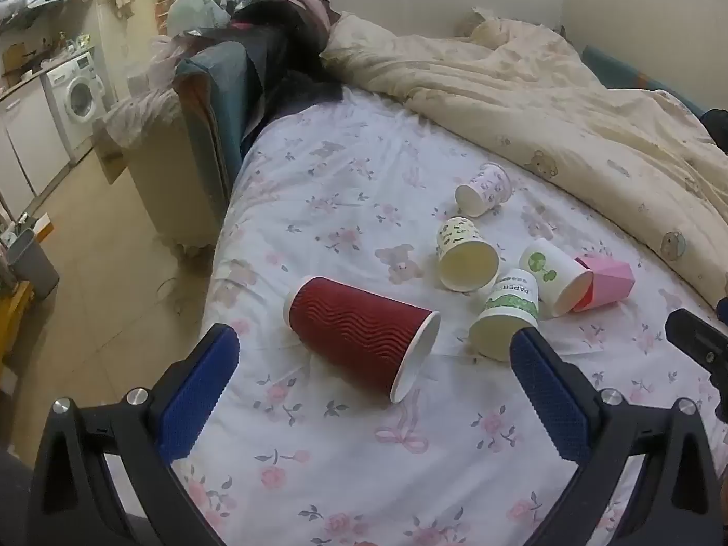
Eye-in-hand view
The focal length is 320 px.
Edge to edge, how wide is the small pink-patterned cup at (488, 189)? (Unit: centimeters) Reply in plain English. For the small pink-patterned cup at (488, 189), the width is 5.2 cm.
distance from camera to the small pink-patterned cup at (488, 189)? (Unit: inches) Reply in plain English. The estimated depth of the small pink-patterned cup at (488, 189) from the camera is 17.2 in.
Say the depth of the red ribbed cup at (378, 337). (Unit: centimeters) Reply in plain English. The red ribbed cup at (378, 337) lies at roughly 23.3 cm from the camera.
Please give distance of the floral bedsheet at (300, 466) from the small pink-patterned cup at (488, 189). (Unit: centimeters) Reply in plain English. A straight line from the floral bedsheet at (300, 466) to the small pink-patterned cup at (488, 189) would be 41.0 cm long.
